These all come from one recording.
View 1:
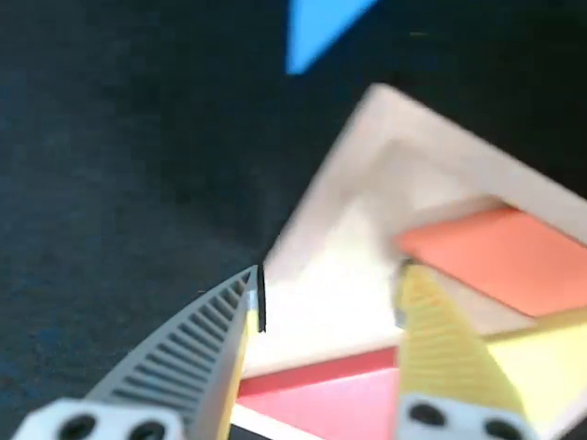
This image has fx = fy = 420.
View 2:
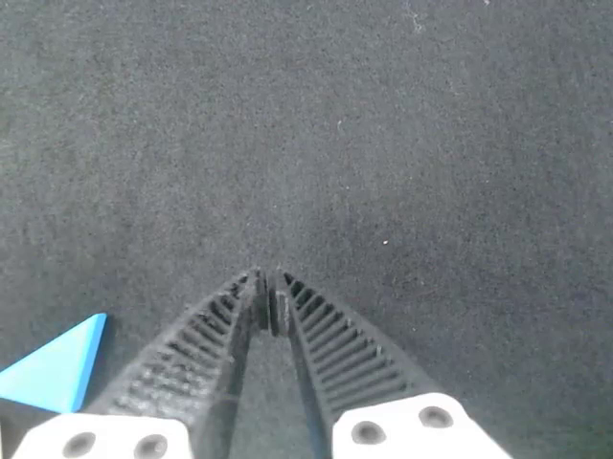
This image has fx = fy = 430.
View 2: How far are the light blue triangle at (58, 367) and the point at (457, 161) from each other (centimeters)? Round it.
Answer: 16 centimeters
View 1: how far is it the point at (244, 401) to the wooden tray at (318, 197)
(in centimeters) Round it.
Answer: 8 centimeters
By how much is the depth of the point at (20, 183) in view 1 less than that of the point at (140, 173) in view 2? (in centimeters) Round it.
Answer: 4 centimeters
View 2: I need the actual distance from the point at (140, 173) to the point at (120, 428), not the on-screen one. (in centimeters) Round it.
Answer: 11 centimeters
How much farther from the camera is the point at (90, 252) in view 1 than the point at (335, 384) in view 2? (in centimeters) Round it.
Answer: 4 centimeters
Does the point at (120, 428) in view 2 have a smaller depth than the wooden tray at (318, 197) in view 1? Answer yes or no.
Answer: yes
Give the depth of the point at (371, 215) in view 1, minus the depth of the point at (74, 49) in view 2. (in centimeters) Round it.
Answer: -4 centimeters
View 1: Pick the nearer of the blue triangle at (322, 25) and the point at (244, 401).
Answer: the blue triangle at (322, 25)
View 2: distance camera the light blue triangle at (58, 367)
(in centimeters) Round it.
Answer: 15 centimeters
